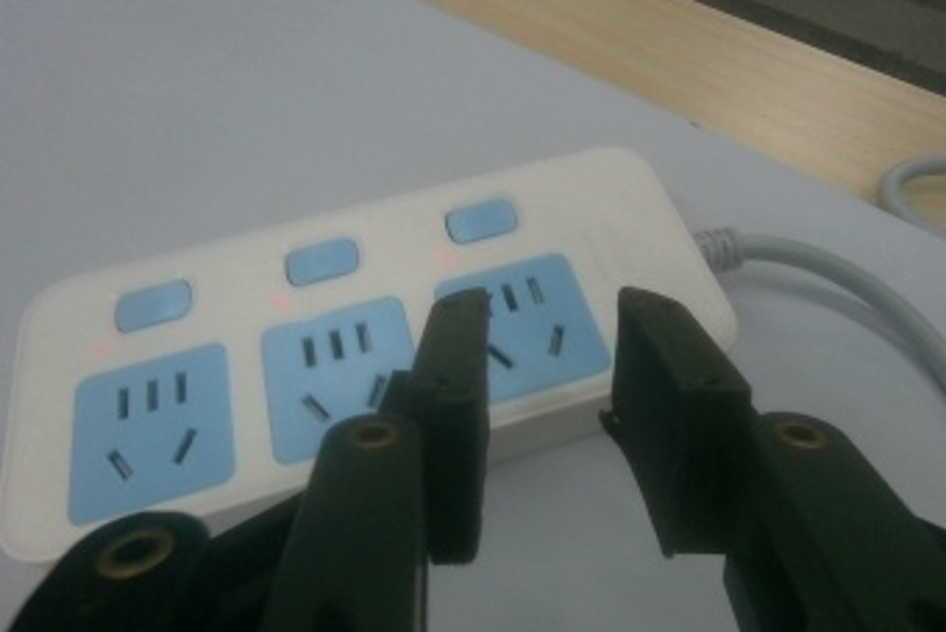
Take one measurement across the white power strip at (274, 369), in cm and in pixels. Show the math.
Actual span ≈ 16.7 cm
Opposite edges: (9, 434), (706, 265)
Span in the image = √((706 - 9)² + (434 - 265)²) = 717 px
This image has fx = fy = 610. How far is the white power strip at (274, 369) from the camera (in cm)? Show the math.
Distance from the camera = focal length × actual span / span in the image = 610 × 16.7 / 717 = 14.2 cm
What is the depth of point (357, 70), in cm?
24.0
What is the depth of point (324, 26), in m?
0.255
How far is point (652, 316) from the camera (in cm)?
9.1
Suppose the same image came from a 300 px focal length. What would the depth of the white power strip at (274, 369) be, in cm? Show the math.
Distance from the camera = focal length × actual span / span in the image = 300 × 16.7 / 717 = 7.0 cm
